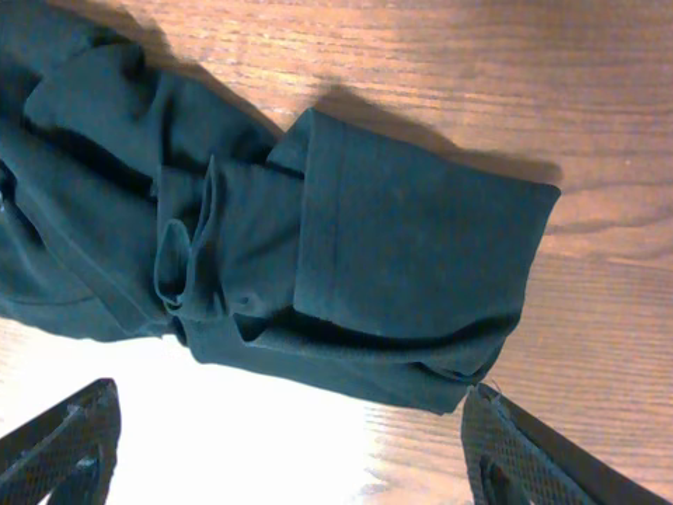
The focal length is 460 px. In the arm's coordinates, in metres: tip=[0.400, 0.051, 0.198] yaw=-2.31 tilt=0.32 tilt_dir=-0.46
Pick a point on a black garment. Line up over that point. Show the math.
Black garment: pixel (318, 250)
Spot straight below the gripper: (318, 278)
Gap right in the picture ≈ 0.000 m
Gap up in the picture ≈ 0.015 m
Picture right, in the arm's axes = (cos(yaw), sin(yaw)) = (cos(-2.31), sin(-2.31)) = (-0.674, -0.739)
Picture up, in the arm's axes = (-sin(yaw), cos(yaw)) = (0.739, -0.674)
Move = gap right × picture right + gap up × picture up = 0.000 × (-0.674, -0.739) + 0.015 × (0.739, -0.674) = (0.011, -0.010) m
Target = tip + move = (0.400, 0.051) + (0.011, -0.010) = (0.411, 0.041) m
Length of the move = √(0.011² + (-0.010)²) = 0.015 m
Already lined up (within 0.02 m)? 0.015 < 0.02, so yes
